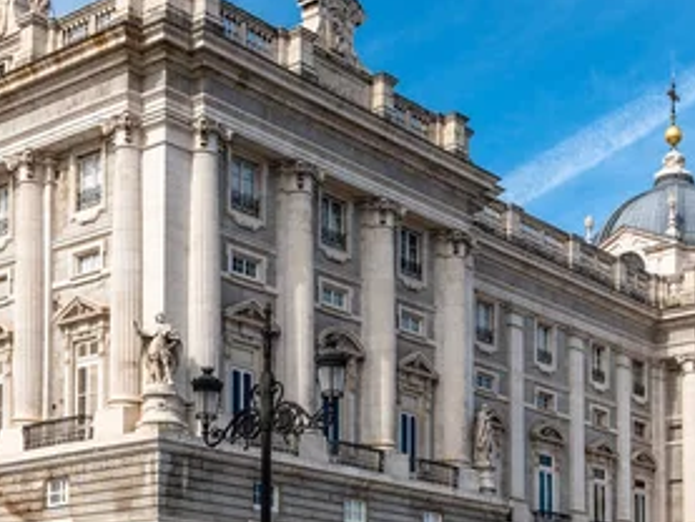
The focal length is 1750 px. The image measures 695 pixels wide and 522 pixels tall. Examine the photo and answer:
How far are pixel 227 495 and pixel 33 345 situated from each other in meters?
6.93

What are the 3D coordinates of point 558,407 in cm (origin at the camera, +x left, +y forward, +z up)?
(-817, 6740, -569)

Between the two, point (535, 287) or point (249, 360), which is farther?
point (535, 287)

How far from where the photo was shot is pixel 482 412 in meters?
55.4

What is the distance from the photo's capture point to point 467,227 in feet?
184

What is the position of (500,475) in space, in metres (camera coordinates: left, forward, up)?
(-5.57, 63.36, -7.81)

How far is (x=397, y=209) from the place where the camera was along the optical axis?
173ft

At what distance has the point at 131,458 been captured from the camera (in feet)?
141

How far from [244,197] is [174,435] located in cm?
794

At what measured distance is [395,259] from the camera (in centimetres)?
5260

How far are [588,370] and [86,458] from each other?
3038 centimetres

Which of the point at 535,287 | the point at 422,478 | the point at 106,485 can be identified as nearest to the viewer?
the point at 106,485

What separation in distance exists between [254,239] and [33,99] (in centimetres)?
714

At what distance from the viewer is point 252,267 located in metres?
47.8

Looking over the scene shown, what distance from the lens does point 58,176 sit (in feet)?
159

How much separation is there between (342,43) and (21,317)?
1330 cm

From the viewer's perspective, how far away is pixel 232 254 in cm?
4703

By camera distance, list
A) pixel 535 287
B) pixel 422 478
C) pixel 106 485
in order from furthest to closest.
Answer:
pixel 535 287
pixel 422 478
pixel 106 485

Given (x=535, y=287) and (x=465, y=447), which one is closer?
(x=465, y=447)

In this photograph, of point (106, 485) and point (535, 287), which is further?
point (535, 287)

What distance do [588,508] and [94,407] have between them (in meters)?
28.3

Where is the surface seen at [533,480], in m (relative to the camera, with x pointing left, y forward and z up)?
(-6.98, 65.41, -8.26)

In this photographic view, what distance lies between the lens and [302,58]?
4979 cm
